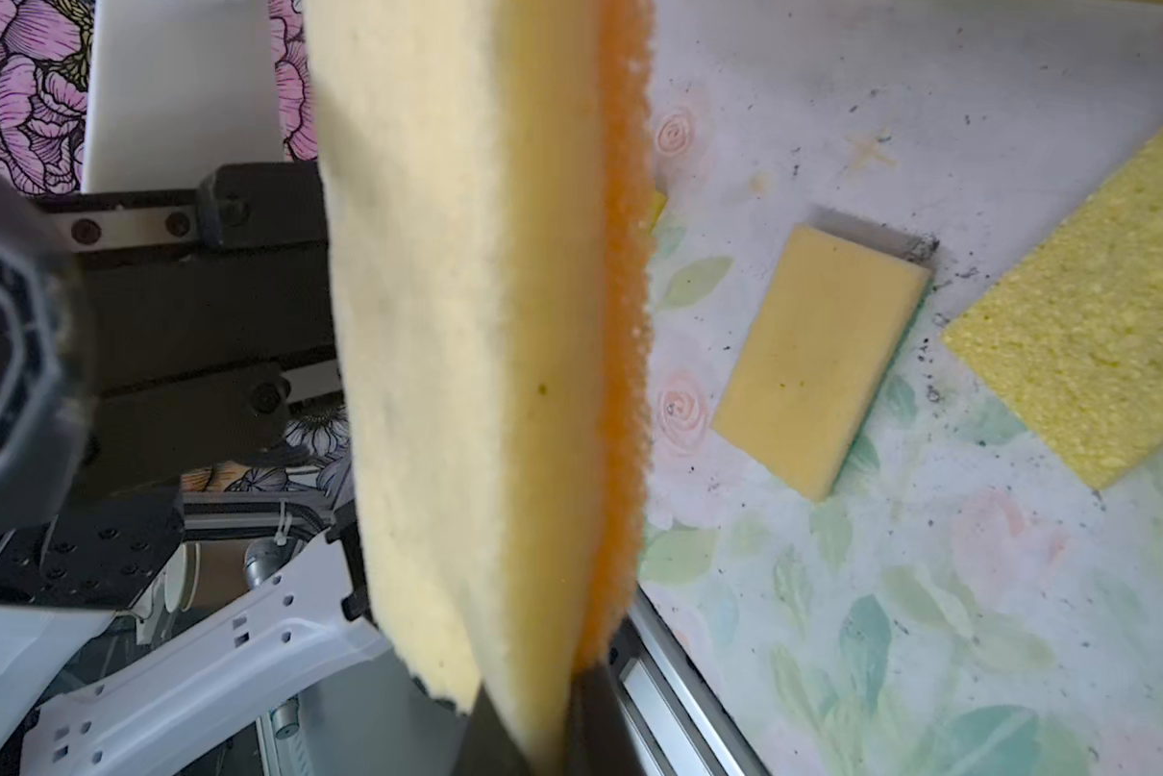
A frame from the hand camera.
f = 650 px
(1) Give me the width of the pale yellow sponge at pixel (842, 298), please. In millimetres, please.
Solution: approximately 67mm
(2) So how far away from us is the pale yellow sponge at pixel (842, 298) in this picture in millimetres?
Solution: approximately 318mm
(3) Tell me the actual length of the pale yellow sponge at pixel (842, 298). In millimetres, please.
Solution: approximately 113mm
